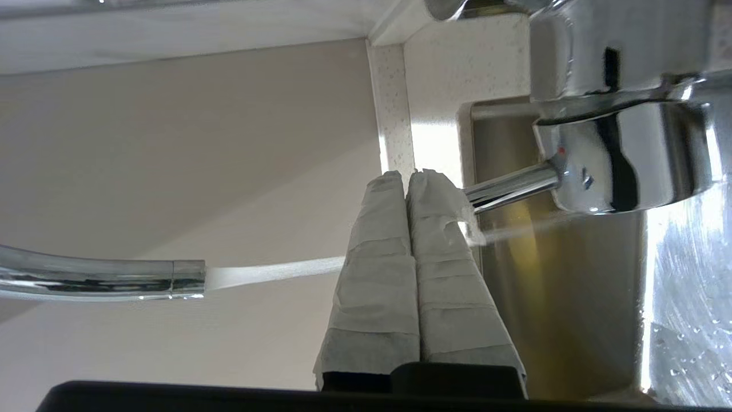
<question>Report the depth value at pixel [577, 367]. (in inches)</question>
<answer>18</answer>
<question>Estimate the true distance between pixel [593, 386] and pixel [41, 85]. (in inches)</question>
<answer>32</answer>
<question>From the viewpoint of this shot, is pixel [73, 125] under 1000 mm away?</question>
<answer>yes</answer>
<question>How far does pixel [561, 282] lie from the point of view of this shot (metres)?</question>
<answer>0.43</answer>
